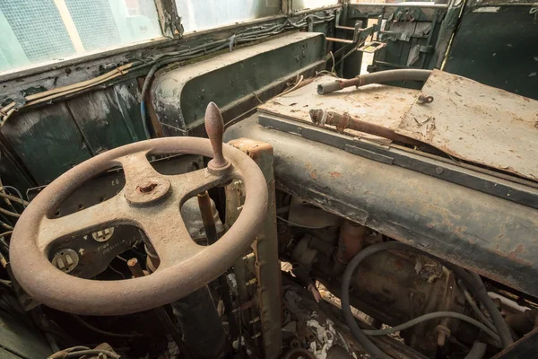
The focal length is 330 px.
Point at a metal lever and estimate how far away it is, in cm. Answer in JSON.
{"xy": [215, 136], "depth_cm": 53.9}
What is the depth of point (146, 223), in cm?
50.0
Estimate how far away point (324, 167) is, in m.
0.750
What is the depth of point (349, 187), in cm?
71.6
